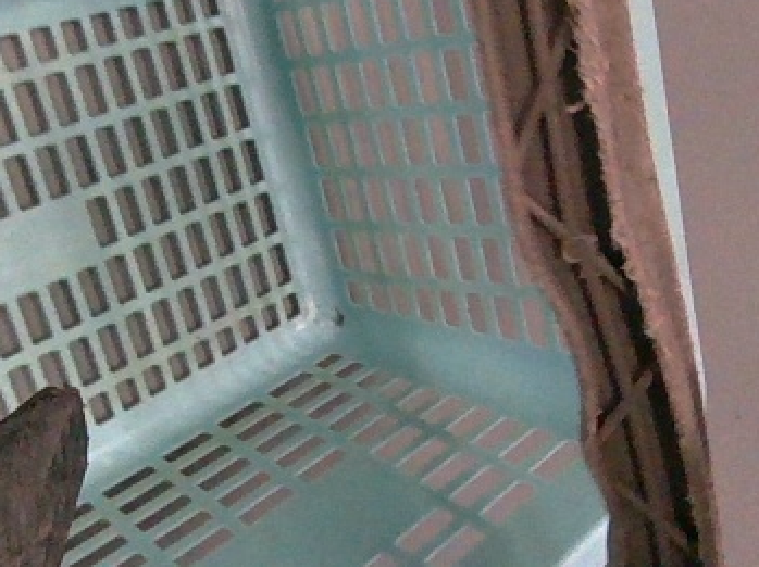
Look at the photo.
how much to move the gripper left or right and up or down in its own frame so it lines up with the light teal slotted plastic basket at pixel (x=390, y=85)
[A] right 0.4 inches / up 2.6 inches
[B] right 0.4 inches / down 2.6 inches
B
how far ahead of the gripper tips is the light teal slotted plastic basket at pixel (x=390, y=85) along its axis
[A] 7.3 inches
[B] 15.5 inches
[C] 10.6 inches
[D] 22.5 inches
C
